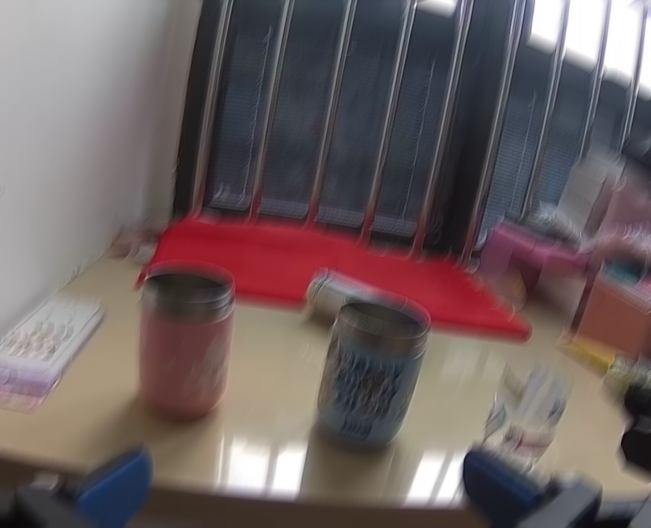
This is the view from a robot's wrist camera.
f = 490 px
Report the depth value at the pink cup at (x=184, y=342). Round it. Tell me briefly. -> Maybe 38 cm.
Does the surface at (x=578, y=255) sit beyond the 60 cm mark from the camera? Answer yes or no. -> Yes
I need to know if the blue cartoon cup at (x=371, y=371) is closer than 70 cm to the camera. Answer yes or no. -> Yes
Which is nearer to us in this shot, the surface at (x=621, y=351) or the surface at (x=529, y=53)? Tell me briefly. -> The surface at (x=621, y=351) sits closer.
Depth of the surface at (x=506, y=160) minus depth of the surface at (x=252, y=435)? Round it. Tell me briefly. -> It's 81 cm farther away.
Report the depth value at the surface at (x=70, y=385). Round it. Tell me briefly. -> Estimated at 41 cm.
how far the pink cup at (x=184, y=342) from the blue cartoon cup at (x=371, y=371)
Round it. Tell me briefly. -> They're about 15 cm apart.
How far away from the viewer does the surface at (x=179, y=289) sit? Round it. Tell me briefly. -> The depth is 43 cm.
